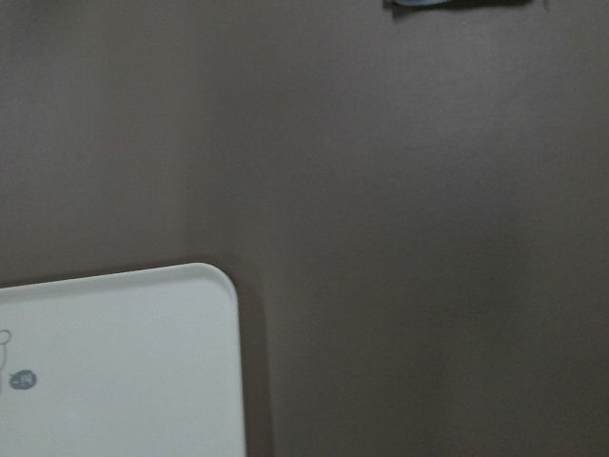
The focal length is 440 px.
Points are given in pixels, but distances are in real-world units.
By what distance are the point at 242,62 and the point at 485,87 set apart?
0.195 m

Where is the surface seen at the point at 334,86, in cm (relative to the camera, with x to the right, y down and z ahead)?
(2.3, -11.2, 34.8)

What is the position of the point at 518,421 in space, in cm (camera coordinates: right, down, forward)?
(13.7, 12.5, 28.3)

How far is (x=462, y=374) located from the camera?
29.5 centimetres

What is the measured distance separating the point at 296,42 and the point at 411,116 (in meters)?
0.116

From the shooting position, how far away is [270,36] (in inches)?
14.52

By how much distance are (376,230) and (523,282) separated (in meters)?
0.104

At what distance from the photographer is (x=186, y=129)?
0.375m

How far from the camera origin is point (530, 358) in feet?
0.940

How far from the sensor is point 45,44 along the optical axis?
0.428 m

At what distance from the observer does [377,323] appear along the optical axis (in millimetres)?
313

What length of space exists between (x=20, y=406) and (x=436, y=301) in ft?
1.158

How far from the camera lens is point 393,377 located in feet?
1.000

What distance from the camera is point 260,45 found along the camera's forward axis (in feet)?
1.214

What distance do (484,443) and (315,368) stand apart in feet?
0.395

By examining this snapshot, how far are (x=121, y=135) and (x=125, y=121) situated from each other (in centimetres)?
1.3

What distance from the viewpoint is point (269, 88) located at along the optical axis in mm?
362

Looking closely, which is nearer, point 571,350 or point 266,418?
point 571,350

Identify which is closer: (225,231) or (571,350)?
(571,350)

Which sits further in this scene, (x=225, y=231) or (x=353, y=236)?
(x=225, y=231)

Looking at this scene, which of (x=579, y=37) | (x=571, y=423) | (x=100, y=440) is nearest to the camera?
(x=571, y=423)

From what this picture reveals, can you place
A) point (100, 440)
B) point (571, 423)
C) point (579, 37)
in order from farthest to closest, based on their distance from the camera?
point (100, 440), point (579, 37), point (571, 423)

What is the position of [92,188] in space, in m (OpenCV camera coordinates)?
(-0.188, -0.034, 0.388)
